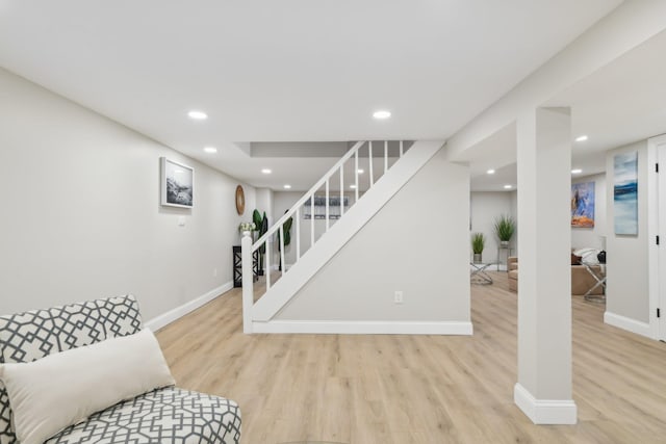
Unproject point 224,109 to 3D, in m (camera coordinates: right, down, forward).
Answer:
(-0.92, -0.95, 2.71)

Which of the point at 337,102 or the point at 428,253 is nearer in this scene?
the point at 337,102

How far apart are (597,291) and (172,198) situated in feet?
23.4

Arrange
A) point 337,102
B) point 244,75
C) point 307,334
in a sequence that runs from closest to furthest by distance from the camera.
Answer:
point 244,75 → point 337,102 → point 307,334

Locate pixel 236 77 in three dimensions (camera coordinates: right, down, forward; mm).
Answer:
(-641, -963, 2133)

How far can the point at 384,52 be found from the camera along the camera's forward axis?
1.83m

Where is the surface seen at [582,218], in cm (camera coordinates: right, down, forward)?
(529, -7, 680)

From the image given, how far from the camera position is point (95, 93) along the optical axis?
2383 millimetres

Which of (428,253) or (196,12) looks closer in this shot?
(196,12)

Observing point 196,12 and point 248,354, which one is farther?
point 248,354

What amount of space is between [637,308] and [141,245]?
5618 millimetres

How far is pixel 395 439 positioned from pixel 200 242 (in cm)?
393

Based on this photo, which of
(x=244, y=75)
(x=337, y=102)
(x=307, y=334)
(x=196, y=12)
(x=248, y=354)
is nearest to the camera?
(x=196, y=12)

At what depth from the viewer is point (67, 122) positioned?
249 centimetres

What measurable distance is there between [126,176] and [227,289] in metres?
3.27

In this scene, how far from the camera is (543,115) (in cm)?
202

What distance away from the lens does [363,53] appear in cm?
184

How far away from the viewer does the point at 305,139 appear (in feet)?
12.0

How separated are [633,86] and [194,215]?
185 inches

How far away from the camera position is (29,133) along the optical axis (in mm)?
2191

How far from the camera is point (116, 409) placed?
141cm

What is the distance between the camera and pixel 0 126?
6.57ft

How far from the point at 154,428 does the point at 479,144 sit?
3040 millimetres
